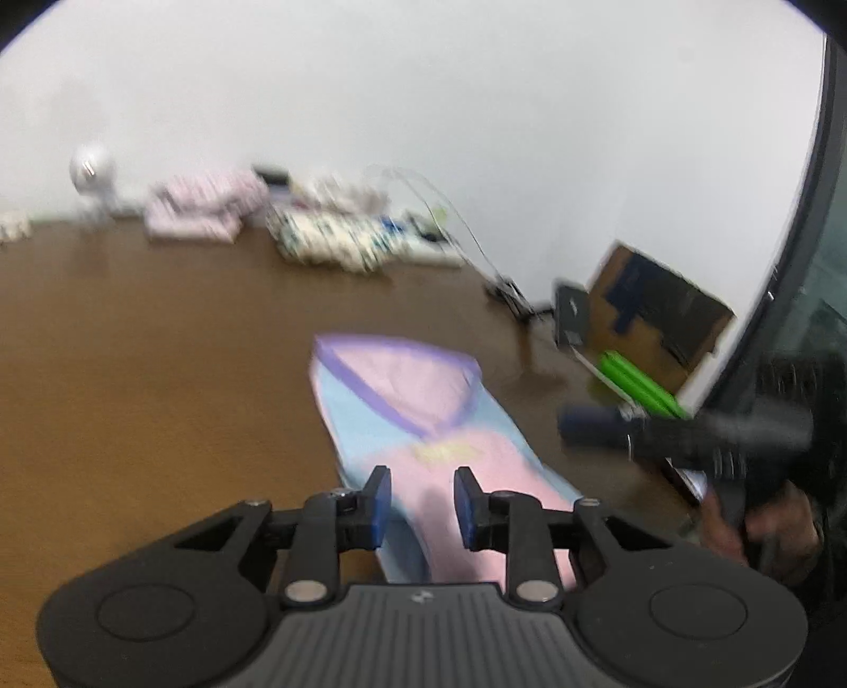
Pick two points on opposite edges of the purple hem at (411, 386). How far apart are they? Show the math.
Real size ≈ 13.1 cm
Opposite edges: (322, 364), (474, 403)
Size in pixels = √((474 - 322)² + (403 - 364)²) = 157 px
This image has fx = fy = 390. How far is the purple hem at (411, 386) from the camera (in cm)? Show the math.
Depth = focal length · real size / size in pixels = 390 · 13.1 / 157 = 32.5 cm
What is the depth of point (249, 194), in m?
0.542
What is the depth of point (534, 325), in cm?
58.2
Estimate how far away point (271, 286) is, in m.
0.412
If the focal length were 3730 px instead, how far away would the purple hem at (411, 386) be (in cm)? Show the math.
Depth = focal length · real size / size in pixels = 3730 · 13.1 / 157 = 311.2 cm
